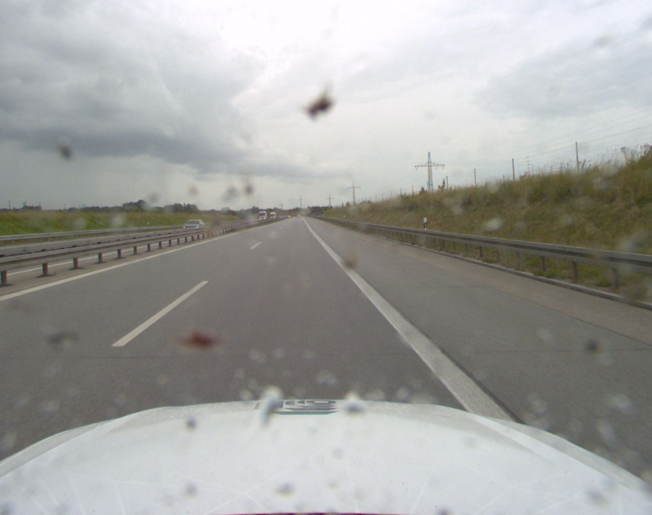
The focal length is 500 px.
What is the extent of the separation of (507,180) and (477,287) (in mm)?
13259

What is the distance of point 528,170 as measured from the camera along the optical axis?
22.4m

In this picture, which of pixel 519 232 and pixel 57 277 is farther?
pixel 519 232

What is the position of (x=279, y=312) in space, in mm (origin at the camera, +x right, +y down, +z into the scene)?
(-761, 831, 7942)

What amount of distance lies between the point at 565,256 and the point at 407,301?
14.2ft

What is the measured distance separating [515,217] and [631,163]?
4.52 meters

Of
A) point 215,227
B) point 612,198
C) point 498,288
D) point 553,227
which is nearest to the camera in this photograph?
point 498,288

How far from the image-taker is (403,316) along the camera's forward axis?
7544 mm

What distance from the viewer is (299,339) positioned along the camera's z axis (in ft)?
20.1

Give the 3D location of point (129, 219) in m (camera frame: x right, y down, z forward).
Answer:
(-28.33, -5.42, 68.69)

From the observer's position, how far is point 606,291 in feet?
30.7

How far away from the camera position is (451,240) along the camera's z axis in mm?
18785

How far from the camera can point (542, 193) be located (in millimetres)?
19162

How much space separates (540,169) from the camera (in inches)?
869

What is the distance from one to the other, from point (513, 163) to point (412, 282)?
15.8 m

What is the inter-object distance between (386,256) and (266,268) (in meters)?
5.31

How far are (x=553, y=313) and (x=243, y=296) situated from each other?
5229 millimetres

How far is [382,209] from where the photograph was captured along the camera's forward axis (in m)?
53.0

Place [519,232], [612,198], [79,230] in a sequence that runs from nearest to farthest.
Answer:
[612,198]
[519,232]
[79,230]

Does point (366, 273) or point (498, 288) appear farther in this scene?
point (366, 273)

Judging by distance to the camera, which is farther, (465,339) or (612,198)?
(612,198)

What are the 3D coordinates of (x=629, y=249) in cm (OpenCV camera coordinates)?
(634, -23, 1102)

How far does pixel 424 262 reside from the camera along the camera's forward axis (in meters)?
15.9
